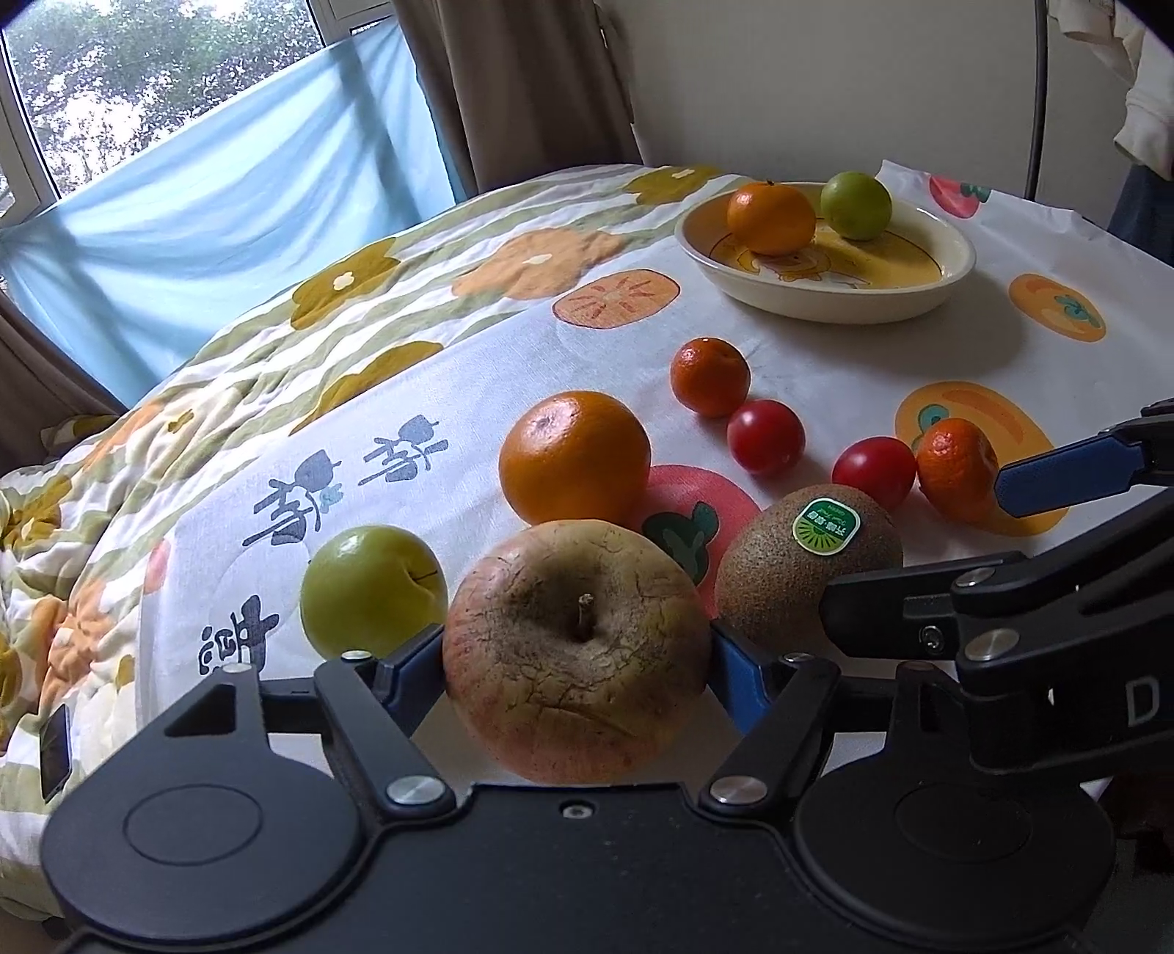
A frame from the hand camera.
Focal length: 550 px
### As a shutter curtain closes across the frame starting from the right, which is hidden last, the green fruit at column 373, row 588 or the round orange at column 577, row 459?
the green fruit

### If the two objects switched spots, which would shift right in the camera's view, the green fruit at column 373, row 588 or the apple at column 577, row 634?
the green fruit

